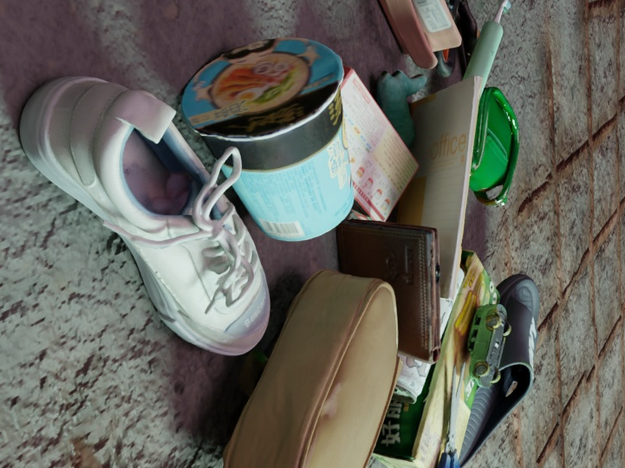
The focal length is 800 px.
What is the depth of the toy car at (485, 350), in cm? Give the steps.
Opposite edges: (497, 303), (478, 386)
Real size ≈ 9.2 cm
Size in pixels = √((497 - 478)² + (386 - 303)²) = 85 px
Distance = focal length · real size / size in pixels = 800 · 9.2 / 85 = 86.6 cm
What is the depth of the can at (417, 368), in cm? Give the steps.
Opposite edges: (459, 268), (403, 399)
Real size ≈ 14.5 cm
Size in pixels = √((459 - 403)² + (399 - 268)²) = 142 px
Distance = focal length · real size / size in pixels = 800 · 14.5 / 142 = 81.7 cm
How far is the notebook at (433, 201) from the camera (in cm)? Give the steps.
Opposite edges: (467, 78), (441, 298)
Real size ≈ 21.6 cm
Size in pixels = √((467 - 441)² + (298 - 78)²) = 222 px
Distance = focal length · real size / size in pixels = 800 · 21.6 / 222 = 77.8 cm
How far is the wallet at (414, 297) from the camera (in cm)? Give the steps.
Opposite edges: (398, 223), (399, 352)
Real size ≈ 11.7 cm
Size in pixels = √((399 - 398)² + (352 - 223)²) = 129 px
Distance = focal length · real size / size in pixels = 800 · 11.7 / 129 = 72.6 cm
